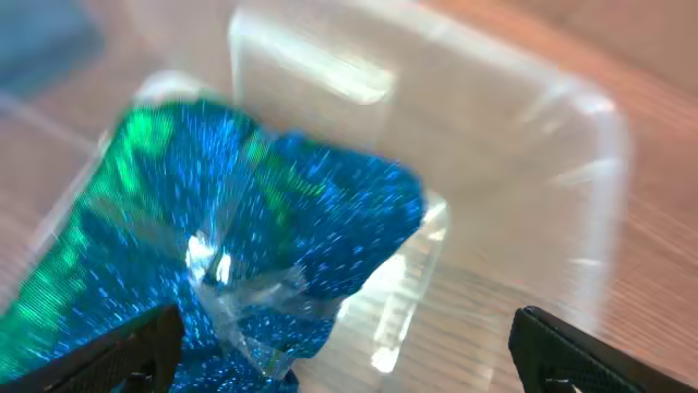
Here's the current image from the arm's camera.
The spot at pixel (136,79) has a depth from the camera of 264mm.
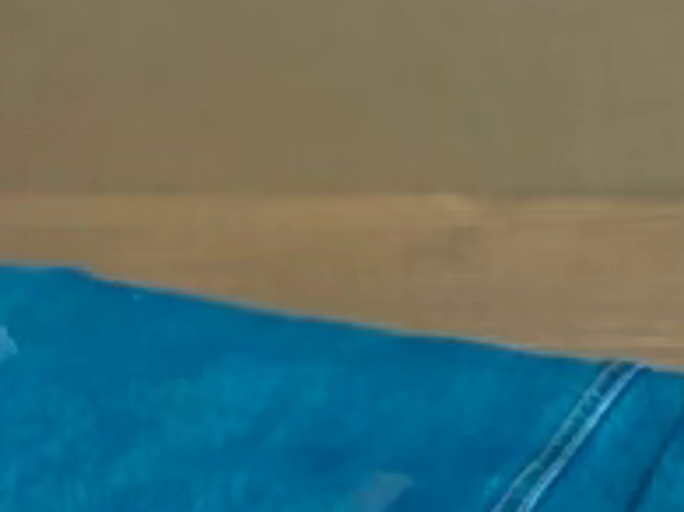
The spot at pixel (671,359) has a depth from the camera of 455mm.
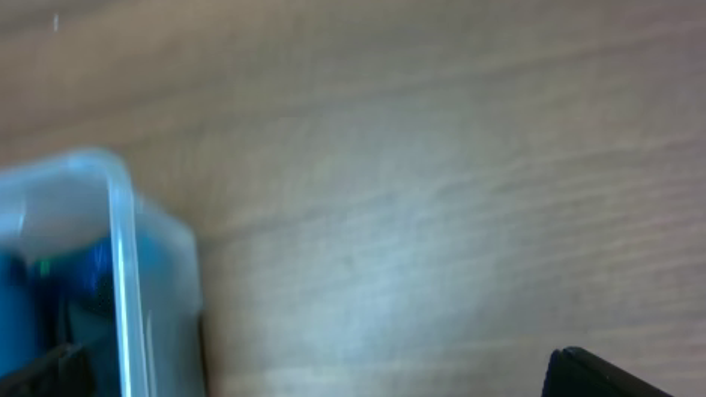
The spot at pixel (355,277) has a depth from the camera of 379mm.
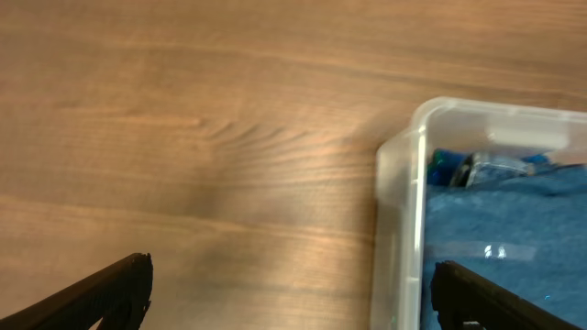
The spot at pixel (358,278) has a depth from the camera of 371mm.
